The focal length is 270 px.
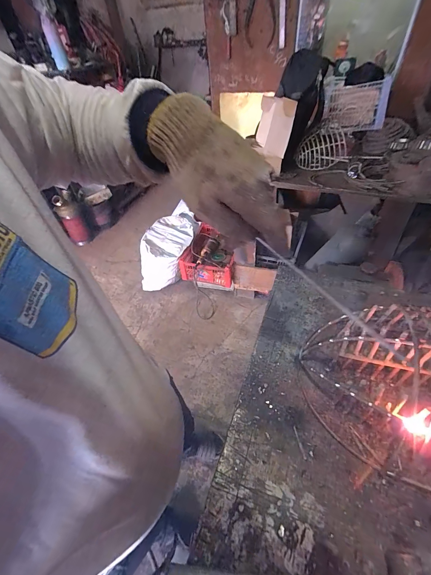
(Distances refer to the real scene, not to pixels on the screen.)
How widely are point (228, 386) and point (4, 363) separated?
1262 mm

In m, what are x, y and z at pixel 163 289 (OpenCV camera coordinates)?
(-0.357, 0.017, 1.816)

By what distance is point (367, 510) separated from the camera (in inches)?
11.79

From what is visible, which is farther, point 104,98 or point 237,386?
point 237,386

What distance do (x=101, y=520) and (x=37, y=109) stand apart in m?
0.379

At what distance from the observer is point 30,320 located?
18.7 cm

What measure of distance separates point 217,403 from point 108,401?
1.124 meters

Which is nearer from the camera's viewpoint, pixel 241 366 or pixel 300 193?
pixel 241 366

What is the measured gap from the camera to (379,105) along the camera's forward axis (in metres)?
1.236

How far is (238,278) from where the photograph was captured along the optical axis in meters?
1.627

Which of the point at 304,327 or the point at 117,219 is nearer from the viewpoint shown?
the point at 304,327

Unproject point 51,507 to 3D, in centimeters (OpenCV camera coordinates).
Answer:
(-12.5, 16.8, 20.3)

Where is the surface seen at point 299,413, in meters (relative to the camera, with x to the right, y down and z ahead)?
(0.117, 0.176, 0.373)

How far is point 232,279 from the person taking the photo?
64.66 inches

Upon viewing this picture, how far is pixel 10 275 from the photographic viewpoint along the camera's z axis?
0.585ft

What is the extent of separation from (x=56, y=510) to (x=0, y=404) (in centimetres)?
10.9

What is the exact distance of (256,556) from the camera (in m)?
0.278

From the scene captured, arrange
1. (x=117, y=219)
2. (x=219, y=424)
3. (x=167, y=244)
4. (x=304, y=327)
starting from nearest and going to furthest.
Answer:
(x=304, y=327) < (x=219, y=424) < (x=167, y=244) < (x=117, y=219)

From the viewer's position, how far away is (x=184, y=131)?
0.223 metres

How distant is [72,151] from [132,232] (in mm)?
2271

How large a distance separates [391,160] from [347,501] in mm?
1284

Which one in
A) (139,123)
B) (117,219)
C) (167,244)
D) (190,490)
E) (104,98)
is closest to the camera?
(139,123)

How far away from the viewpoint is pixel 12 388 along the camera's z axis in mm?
169
